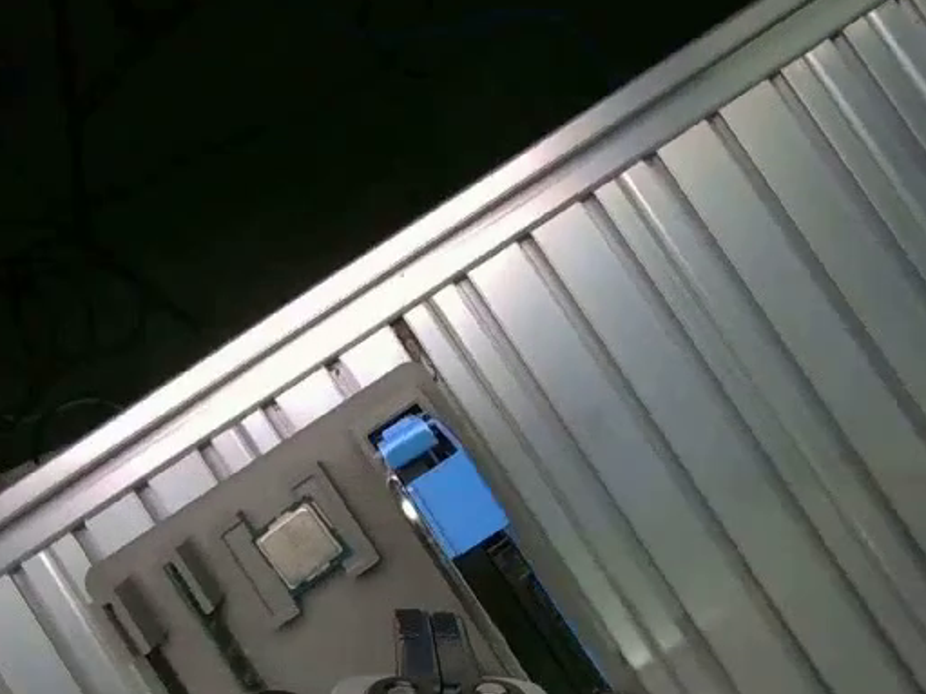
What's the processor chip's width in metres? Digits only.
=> 0.034
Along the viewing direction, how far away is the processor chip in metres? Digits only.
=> 0.354
